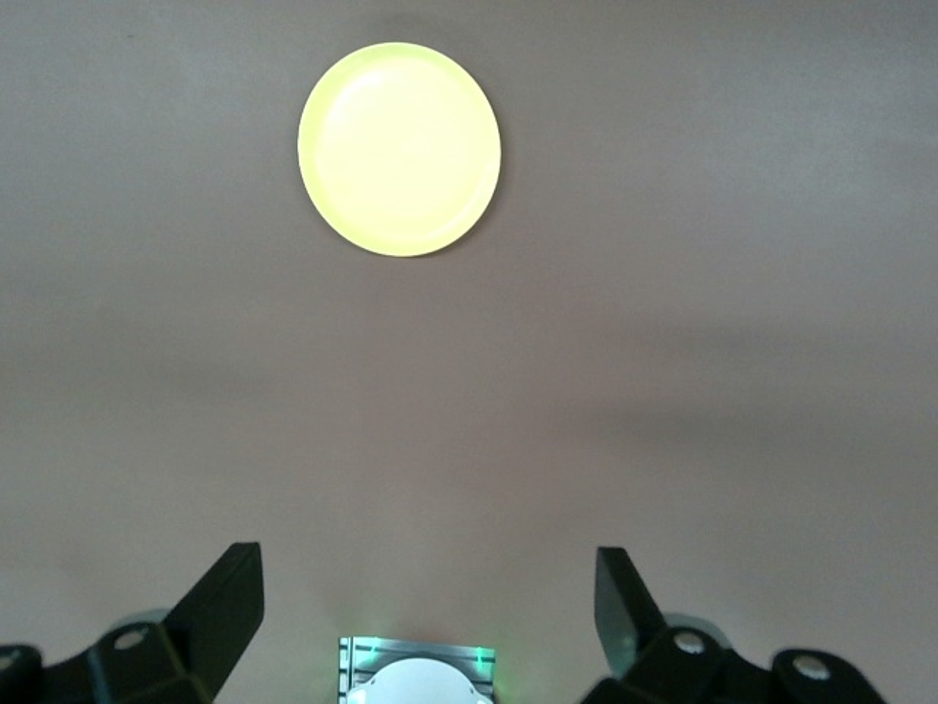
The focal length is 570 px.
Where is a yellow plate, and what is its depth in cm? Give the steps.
Position in the image: (399, 145)
Opposite edges: (351, 53), (446, 244)
Size in the image = √((446 - 351)² + (244 - 53)²) = 213 px
Actual size ≈ 18.6 cm
Distance = focal length × actual size / size in the image = 570 × 18.6 / 213 = 49.8 cm
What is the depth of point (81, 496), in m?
0.652
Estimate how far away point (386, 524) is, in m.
0.652
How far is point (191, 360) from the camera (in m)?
0.600
